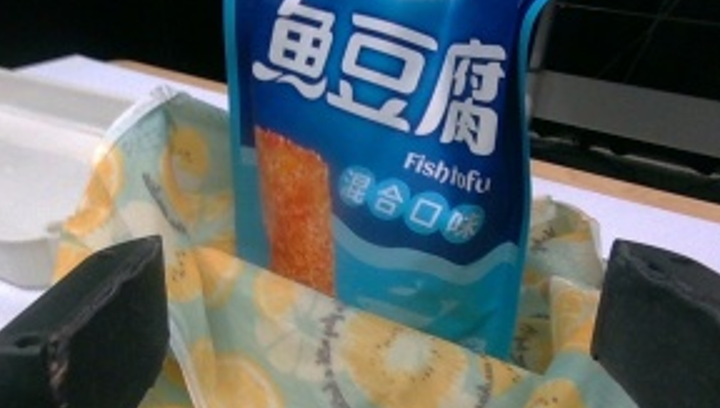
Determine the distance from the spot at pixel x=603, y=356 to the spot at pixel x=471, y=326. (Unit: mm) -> 134
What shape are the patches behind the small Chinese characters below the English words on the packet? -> They are round.
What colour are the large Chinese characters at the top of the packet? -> They are white.
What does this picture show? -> A packet of fish tofu stands in a fruit-patterned cloth on a pale surface, with two dark gripper fingers at the sides of the view.
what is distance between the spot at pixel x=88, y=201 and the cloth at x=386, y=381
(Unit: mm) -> 139
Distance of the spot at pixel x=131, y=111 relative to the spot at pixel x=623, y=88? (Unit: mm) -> 1670
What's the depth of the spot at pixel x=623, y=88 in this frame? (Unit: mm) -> 1635
